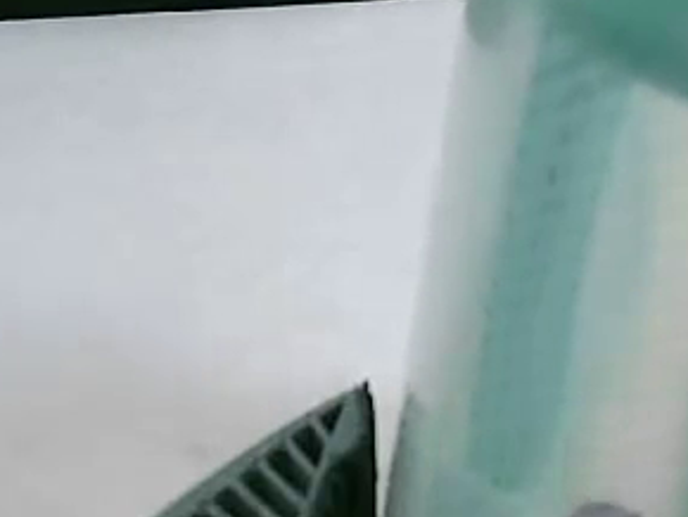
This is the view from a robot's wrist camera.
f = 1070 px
Give me the depth of the surface at [79, 484].
A) 24.6 cm
B) 46.8 cm
A

If I'm looking through this camera, how far away is the surface at [238, 368]?
A) 18.6 cm
B) 12.8 cm
C) 39.3 cm
D) 27.0 cm
D

Estimate depth: the surface at [278, 330].
A) 28.0 cm
B) 52.8 cm
C) 14.8 cm
A

From the camera, how far is the surface at [10, 461]?
A) 25.3 cm
B) 13.1 cm
A

depth from camera for the surface at [290, 394]
A) 55.3 cm
B) 116.5 cm
C) 245.3 cm
D) 26.3 cm
D

